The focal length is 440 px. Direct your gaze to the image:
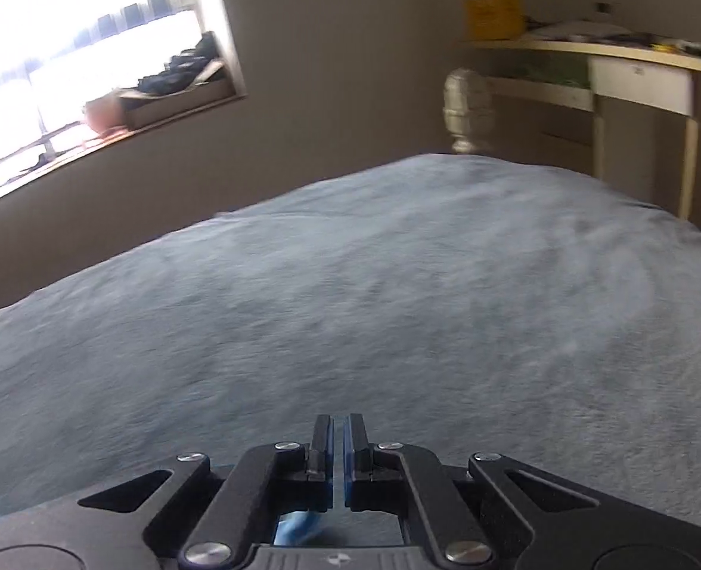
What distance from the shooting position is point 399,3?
1.191 metres

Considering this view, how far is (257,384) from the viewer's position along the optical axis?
30.7cm

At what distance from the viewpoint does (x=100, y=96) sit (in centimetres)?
140.9

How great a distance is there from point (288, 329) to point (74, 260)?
3.915ft

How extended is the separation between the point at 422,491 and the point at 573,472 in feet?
0.558

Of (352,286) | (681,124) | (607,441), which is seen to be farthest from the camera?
(681,124)

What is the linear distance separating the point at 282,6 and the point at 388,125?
0.500m

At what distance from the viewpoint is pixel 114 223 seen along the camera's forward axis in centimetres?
122.4

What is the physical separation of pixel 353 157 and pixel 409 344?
1.132m

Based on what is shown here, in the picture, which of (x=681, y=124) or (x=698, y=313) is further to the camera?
(x=681, y=124)

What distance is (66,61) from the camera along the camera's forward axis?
59.66 inches

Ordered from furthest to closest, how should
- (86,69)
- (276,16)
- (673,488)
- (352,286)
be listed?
1. (86,69)
2. (276,16)
3. (352,286)
4. (673,488)

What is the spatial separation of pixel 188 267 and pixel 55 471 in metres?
0.301

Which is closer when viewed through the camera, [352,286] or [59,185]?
[352,286]

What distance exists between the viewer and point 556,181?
0.555 metres

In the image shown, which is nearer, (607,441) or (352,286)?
(607,441)

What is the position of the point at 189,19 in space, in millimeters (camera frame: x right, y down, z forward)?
(-696, -1190, 1630)

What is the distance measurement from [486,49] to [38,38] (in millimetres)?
1877

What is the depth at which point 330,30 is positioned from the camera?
3.882 ft

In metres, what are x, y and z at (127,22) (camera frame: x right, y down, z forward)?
(-0.971, -1.189, 1.544)

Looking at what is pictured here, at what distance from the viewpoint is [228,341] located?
360mm

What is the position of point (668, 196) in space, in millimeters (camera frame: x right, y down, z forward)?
(880, -263, 988)

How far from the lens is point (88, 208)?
3.876ft
